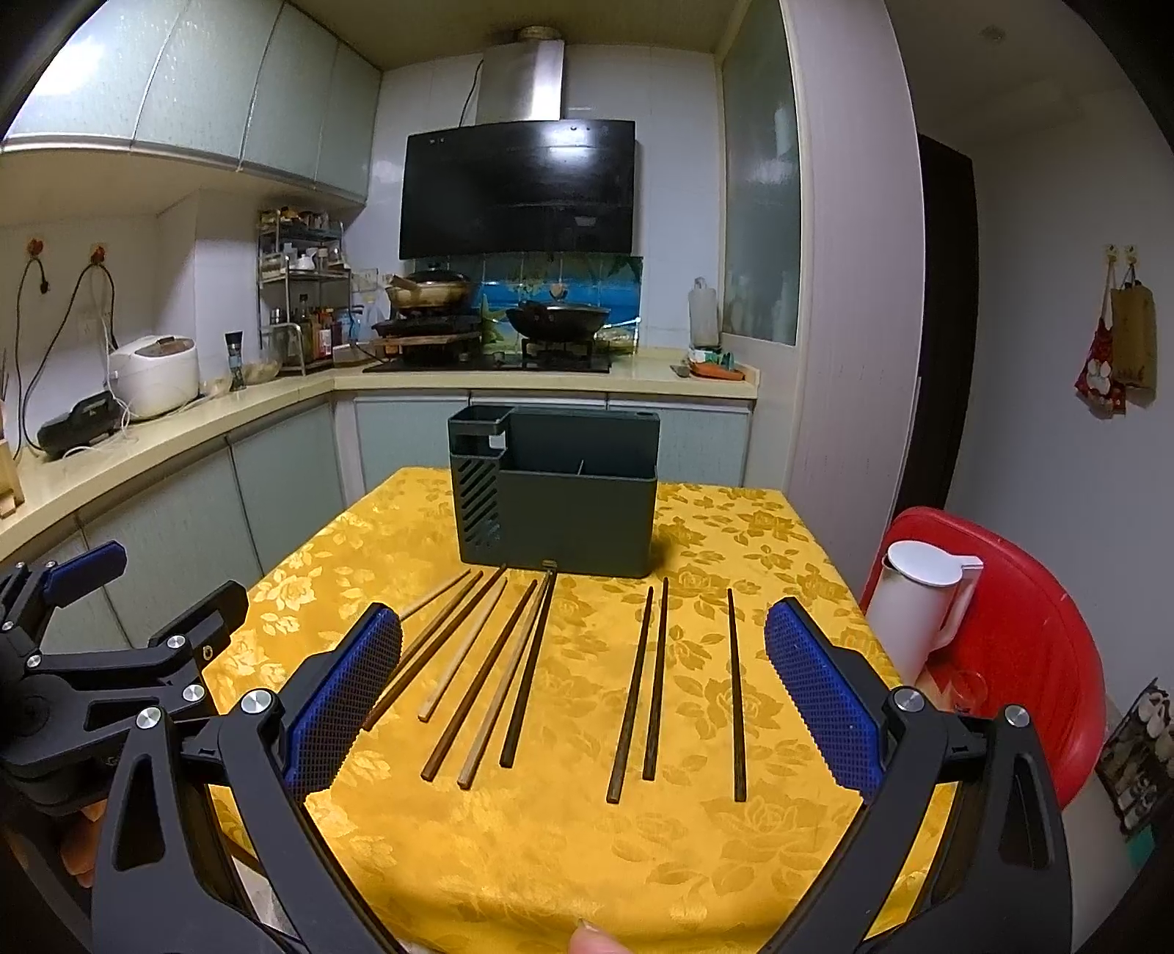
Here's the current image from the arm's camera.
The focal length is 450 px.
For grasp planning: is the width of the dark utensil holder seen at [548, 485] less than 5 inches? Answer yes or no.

no

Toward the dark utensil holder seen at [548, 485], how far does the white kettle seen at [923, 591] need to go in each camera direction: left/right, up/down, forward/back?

left 19.8 inches; up 5.8 inches; back 1.7 inches

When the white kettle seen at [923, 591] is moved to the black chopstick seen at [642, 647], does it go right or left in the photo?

left

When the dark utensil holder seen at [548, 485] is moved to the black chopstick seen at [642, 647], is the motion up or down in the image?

down

